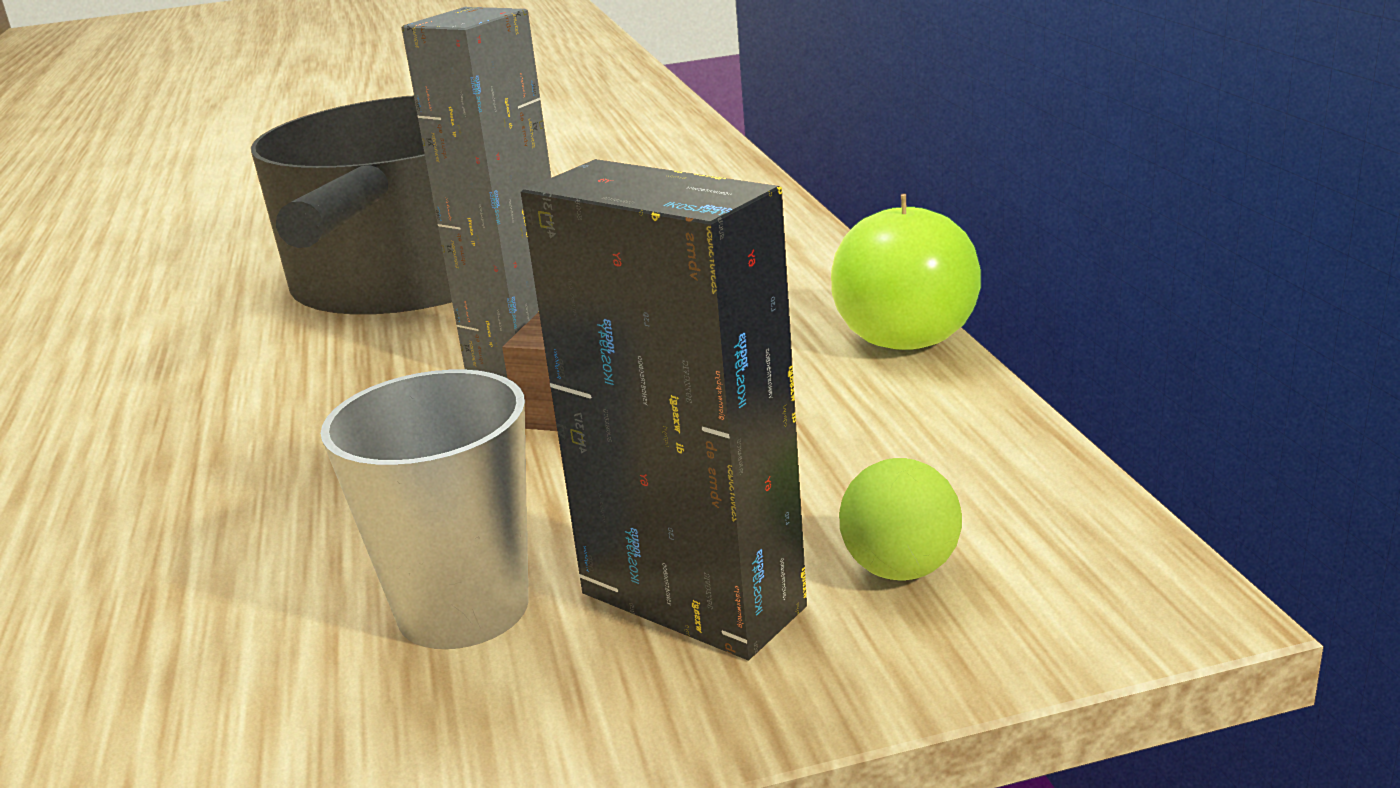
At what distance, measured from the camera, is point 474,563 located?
0.477 metres

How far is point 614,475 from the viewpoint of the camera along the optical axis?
47.7 centimetres

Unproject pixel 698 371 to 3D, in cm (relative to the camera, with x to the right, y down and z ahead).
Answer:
(0.0, -0.7, 42.8)

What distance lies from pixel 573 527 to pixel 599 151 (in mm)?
640

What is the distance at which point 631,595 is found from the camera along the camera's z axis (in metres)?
0.500

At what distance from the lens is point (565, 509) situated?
58.0cm

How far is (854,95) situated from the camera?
1.748m

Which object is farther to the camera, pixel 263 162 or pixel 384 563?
pixel 263 162

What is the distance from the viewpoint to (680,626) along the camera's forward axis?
1.605 feet

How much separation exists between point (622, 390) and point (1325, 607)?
0.725 meters

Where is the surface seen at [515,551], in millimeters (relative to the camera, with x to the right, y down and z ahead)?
(-70, 59, 492)

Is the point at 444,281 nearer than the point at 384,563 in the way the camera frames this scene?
No

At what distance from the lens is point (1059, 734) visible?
1.453ft

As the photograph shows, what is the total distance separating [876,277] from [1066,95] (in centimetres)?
63.1

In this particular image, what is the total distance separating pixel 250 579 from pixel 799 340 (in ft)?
1.036

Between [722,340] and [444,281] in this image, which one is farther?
[444,281]

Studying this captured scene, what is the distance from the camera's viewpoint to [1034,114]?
4.144 feet
